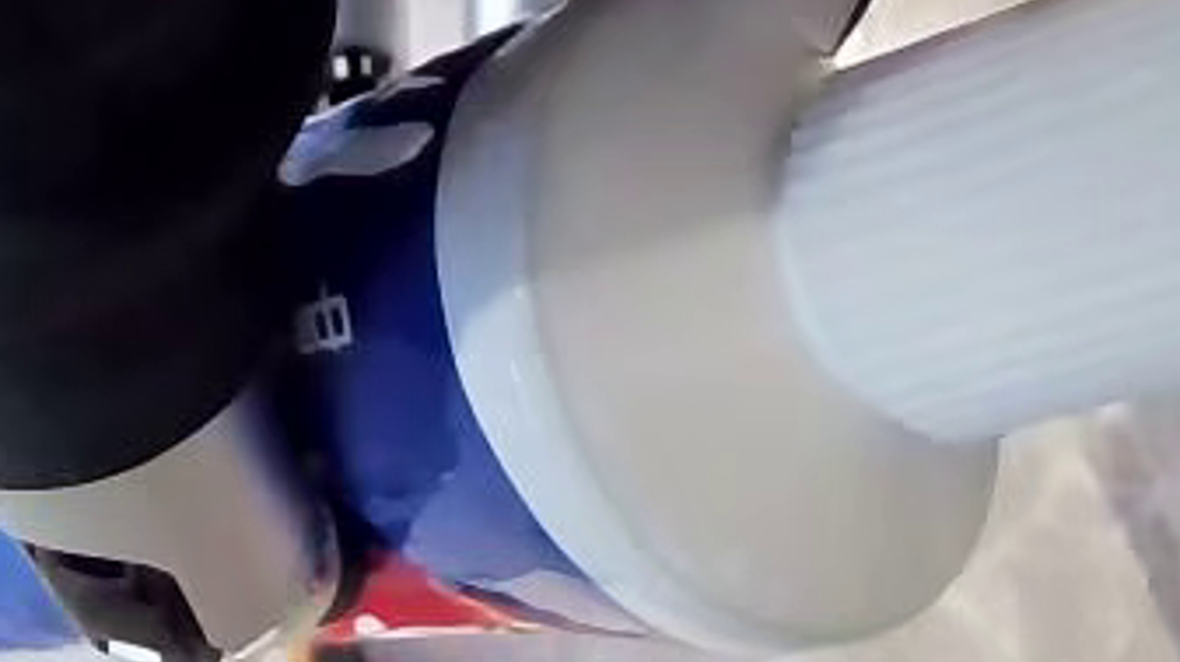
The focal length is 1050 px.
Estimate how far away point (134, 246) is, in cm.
6.1
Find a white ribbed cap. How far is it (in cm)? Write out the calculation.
Pixel: (1160, 176)
Edge pixels: (1044, 0), (1172, 385)
Size in the image = sqrt((1172 - 1044)**2 + (385 - 0)**2) = 406 px
Actual size ~ 2.5 cm
Distance from the camera = focal length * actual size / size in the image = 1050 * 2.5 / 406 = 6.5 cm
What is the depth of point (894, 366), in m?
0.071
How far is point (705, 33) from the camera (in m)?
0.077
